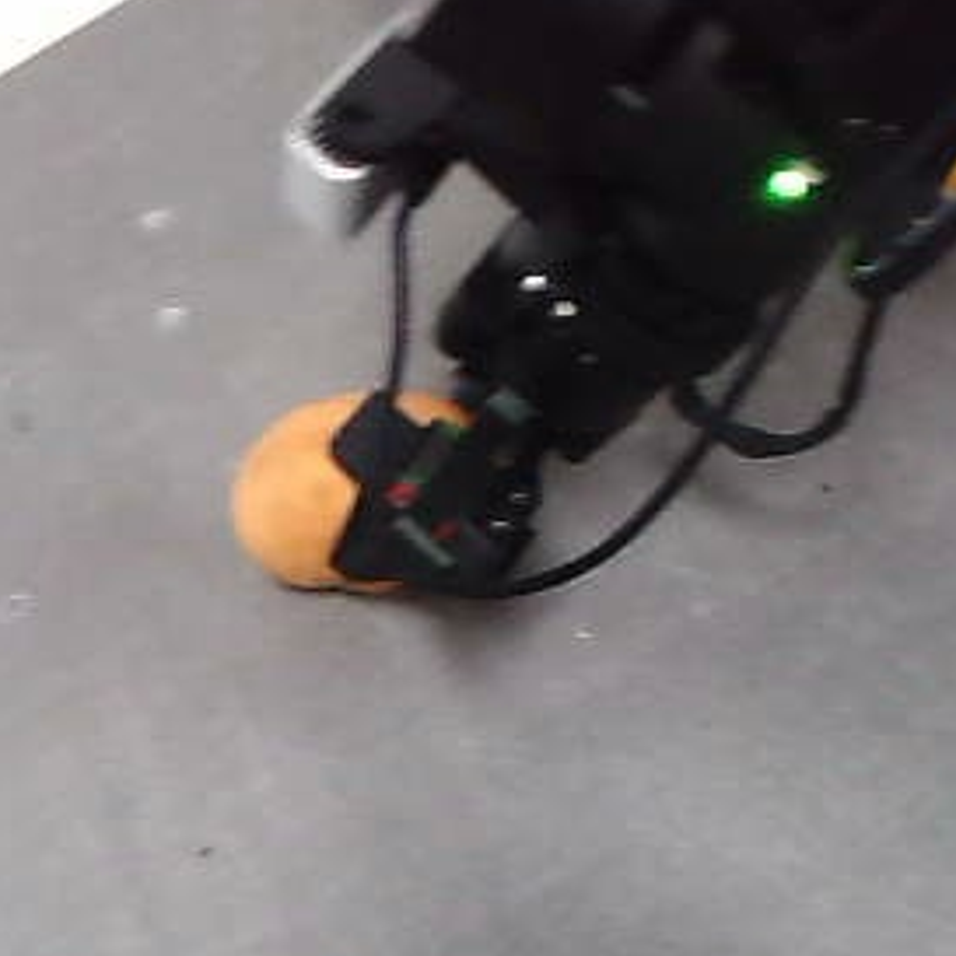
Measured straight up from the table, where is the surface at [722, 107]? It's 156 millimeters up.
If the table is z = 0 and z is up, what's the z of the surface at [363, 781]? It's 0 millimeters up.
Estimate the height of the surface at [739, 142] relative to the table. Its height is 146 millimeters.
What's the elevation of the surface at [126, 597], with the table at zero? It's 0 millimeters up.
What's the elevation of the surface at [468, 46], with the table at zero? Its height is 181 millimeters.
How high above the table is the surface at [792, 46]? Its height is 167 millimeters.
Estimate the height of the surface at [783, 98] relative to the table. It's 153 millimeters up.
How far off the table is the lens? It's 376 millimeters up.
